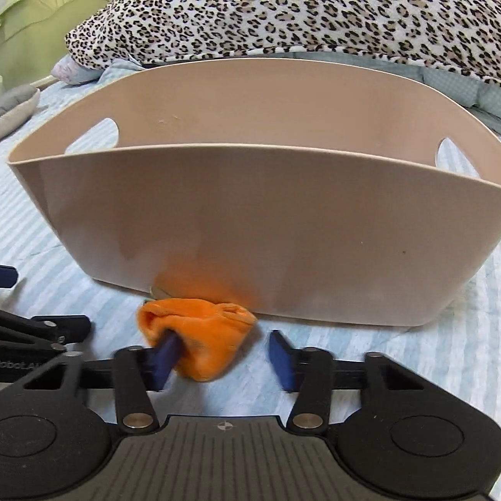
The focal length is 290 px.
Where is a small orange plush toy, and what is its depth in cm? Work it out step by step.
Position in the image: (212, 331)
Endpoints: (148, 302), (234, 355)
Size in pixels = √((234 − 148)² + (355 − 302)²) = 101 px
Actual size ≈ 5.2 cm
Depth = focal length × actual size / size in pixels = 290 × 5.2 / 101 = 14.9 cm
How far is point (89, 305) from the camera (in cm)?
19.3
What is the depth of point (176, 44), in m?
0.57
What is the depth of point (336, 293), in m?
0.14
